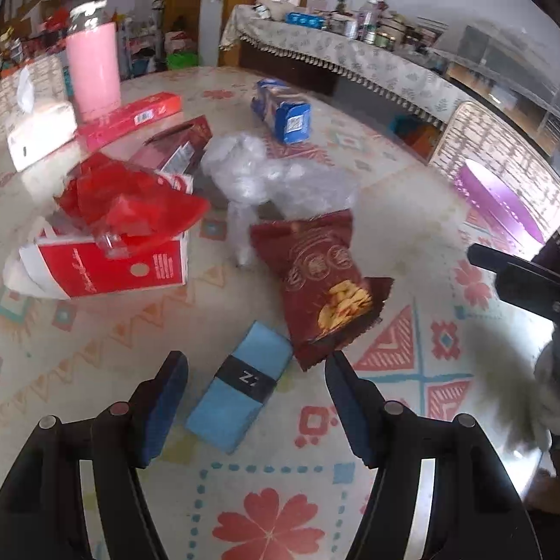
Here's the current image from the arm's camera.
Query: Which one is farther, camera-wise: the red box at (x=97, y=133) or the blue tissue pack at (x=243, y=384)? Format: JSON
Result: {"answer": "red box"}
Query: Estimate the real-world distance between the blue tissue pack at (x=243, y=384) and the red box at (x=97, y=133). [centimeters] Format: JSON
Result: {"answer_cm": 28.4}
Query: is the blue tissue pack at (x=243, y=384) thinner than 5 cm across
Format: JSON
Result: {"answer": true}
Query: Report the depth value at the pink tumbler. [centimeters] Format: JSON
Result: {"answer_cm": 22.7}
